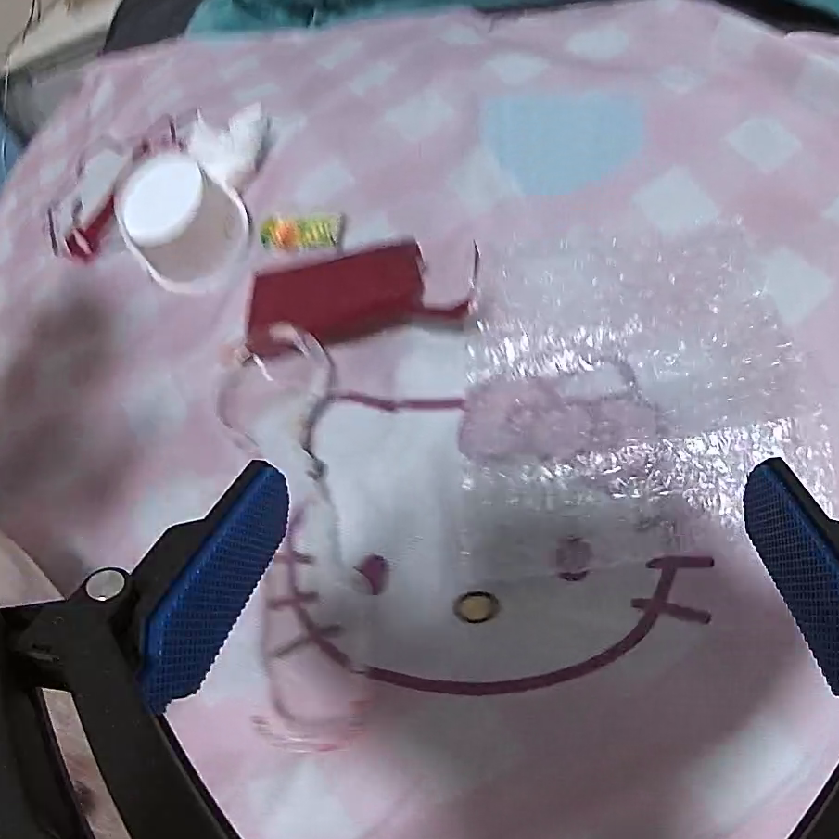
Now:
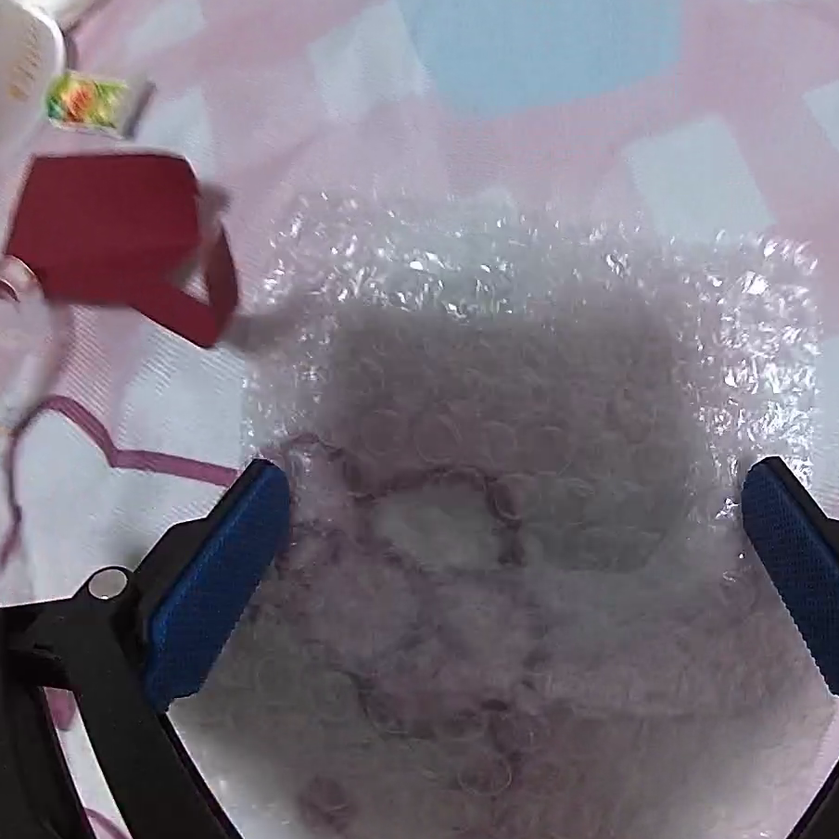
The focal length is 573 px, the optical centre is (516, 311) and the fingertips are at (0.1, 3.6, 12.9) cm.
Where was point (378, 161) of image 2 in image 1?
[507, 229]
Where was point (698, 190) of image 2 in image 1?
[677, 205]
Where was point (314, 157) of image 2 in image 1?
[471, 234]
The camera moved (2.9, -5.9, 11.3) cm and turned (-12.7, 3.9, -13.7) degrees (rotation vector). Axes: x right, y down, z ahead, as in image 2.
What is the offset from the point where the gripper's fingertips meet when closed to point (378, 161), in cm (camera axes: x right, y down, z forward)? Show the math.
Match in image 1: (507, 229)
Lens distortion: small
With the camera's turn undone = (507, 229) rotated by (12.7, -3.9, 13.7) degrees = (503, 89)
Shift in x = 503 - 378 = 125 px
Pixels from centre = 503 - 516 = -13 px
Depth = (focal length * move right - pixels from centre * move ahead) / shift = (573 * 2.9 - (-13) * 11.3) / 125 = (1661.7 - (-146.9)) / 125 = 1808.6 / 125 = 14.5 cm
Right of the camera: about -3.6 cm
Down from the camera: about -4.0 cm
Offset = (right, down, depth) - fingertips = (-3.6, -4.0, 14.5) - (0.1, 3.6, 12.9) = (-3.7, -7.6, 1.6) cm
Would closing now pinch that exact spot? no
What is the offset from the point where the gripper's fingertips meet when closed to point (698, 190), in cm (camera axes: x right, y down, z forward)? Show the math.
Match in image 1: (677, 205)
Lens distortion: small
With the camera's turn undone = (677, 205) rotated by (12.7, -3.9, 13.7) degrees = (681, 110)
Shift in y = 110 - 190 = -80 px
Pixels from centre = 110 - 311 = -201 px
Depth = (focal length * move down - pixels from centre * move ahead) / shift = (573 * (-5.9) - (-201) * 11.3) / (-80) = (-3380.7 - (-2271.3)) / (-80) = -1109.4 / (-80) = 13.9 cm
Right of the camera: about 4.7 cm
Down from the camera: about -3.1 cm
Offset = (right, down, depth) - fingertips = (4.7, -3.1, 13.9) - (0.1, 3.6, 12.9) = (4.6, -6.7, 1.0) cm
Would closing now pinch that exact spot? no
